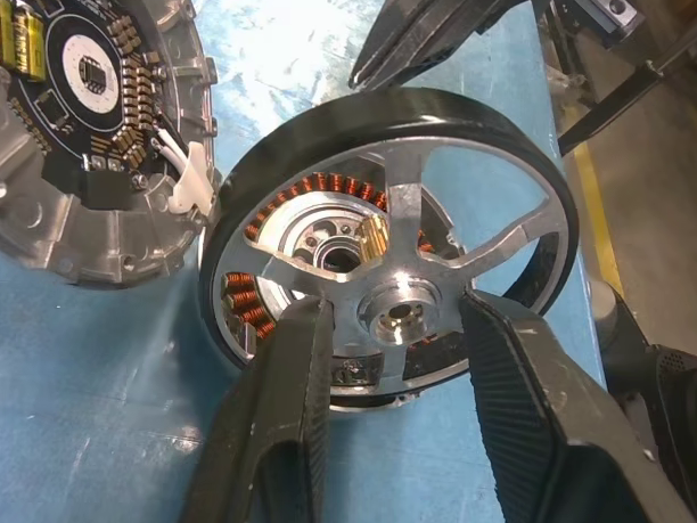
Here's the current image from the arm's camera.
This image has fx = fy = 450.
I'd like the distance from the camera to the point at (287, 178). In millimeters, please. 86
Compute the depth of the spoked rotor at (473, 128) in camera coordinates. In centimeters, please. 8.5
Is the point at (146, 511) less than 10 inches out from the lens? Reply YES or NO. YES
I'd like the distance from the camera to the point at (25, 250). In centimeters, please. 8.0
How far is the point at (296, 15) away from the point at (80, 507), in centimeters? 25.7
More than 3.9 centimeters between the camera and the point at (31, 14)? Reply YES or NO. YES
